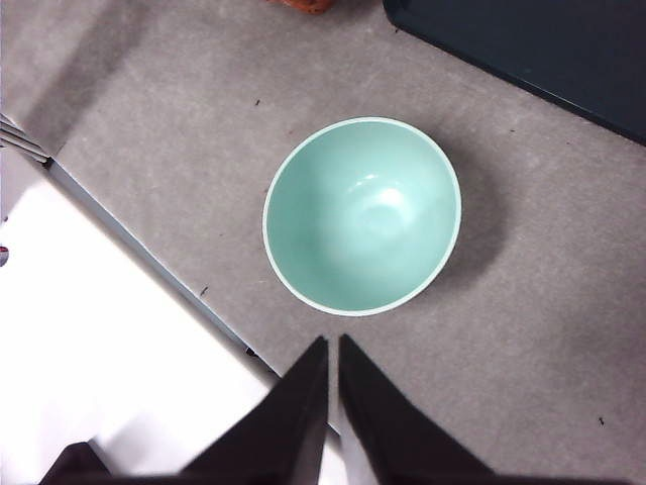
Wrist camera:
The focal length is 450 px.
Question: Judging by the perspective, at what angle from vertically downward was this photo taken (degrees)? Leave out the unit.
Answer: 24

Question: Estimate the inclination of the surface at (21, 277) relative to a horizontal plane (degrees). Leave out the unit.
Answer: 0

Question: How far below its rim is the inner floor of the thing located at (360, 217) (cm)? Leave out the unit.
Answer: 4.7

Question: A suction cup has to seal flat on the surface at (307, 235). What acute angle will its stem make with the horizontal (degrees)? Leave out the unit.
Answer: 37

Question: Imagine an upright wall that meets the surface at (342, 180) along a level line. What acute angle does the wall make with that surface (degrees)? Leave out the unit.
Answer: 35

